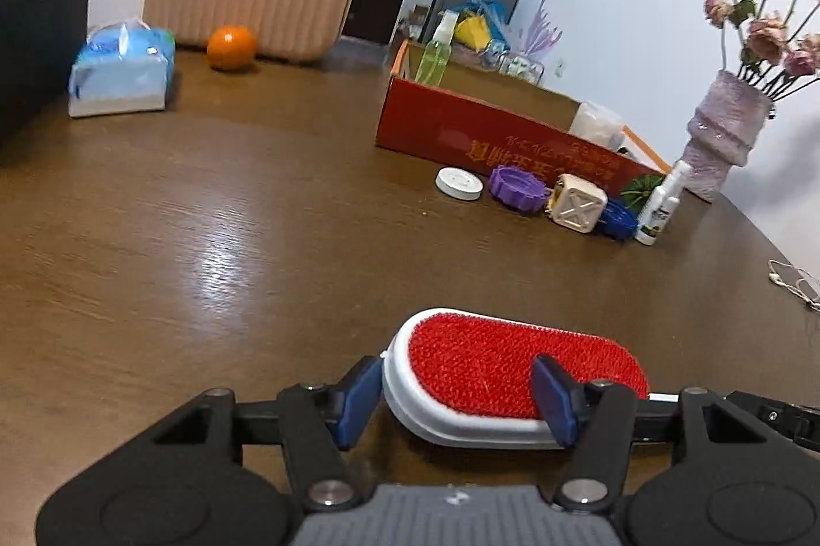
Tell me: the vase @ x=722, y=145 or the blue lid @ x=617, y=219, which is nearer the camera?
the blue lid
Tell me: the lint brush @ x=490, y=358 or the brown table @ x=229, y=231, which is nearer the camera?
the lint brush
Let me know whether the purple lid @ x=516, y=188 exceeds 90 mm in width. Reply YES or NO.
NO
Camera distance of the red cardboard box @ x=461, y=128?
38.5 cm
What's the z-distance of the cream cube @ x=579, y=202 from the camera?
37.6 cm
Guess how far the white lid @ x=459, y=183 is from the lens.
36.4 cm
